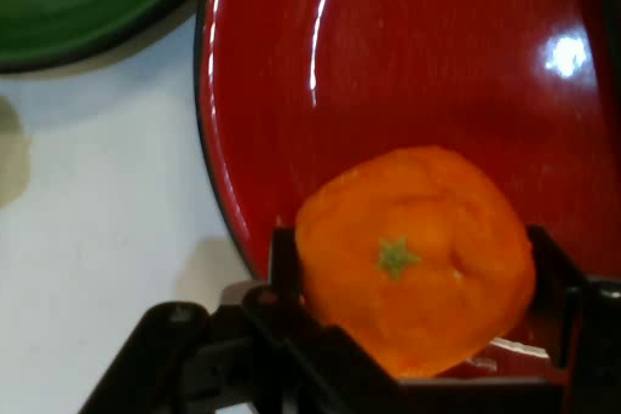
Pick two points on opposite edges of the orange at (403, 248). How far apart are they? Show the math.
Physical size ~ 5.0 cm
Opposite edges: (351, 170), (473, 352)
Apparent size = sqrt((473 - 351)**2 + (352 - 170)**2) = 219 px
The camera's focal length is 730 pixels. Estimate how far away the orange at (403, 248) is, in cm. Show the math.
Distance from the camera = focal length * physical size / apparent size = 730 * 5.0 / 219 = 16.7 cm
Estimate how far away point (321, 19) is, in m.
0.253
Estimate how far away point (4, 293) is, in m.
0.294
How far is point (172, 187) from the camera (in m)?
0.277
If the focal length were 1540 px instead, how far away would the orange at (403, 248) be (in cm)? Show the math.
Distance from the camera = focal length * physical size / apparent size = 1540 * 5.0 / 219 = 35.2 cm
